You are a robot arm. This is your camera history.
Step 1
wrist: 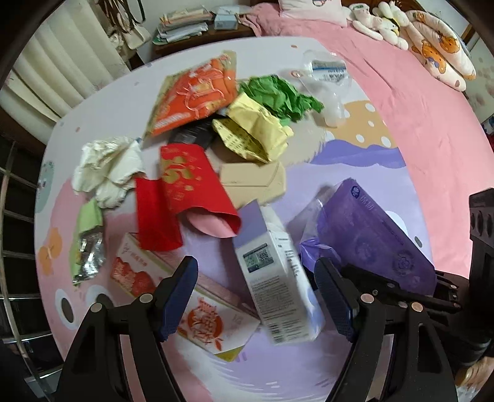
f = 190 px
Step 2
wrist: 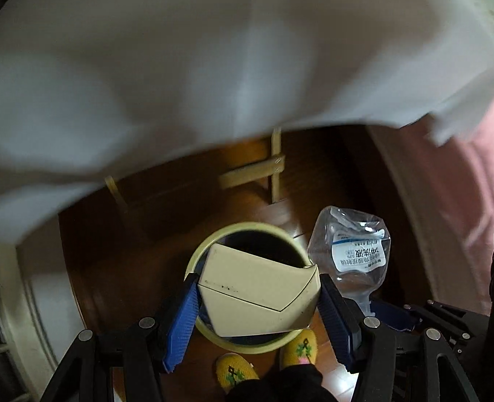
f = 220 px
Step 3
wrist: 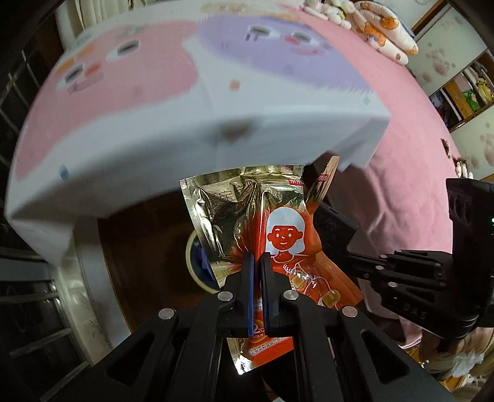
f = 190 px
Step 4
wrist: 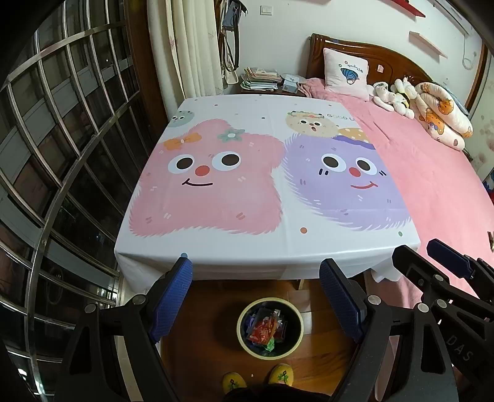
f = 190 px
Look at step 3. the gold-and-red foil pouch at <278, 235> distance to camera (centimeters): 14.0
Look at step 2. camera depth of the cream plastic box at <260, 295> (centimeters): 10.4
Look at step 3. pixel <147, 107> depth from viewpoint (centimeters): 14.4
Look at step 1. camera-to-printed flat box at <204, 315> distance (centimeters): 13.9
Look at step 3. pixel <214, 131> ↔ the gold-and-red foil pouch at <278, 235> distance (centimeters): 11.4
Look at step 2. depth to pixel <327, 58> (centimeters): 9.2
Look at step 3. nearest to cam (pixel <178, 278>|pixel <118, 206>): pixel <118, 206>
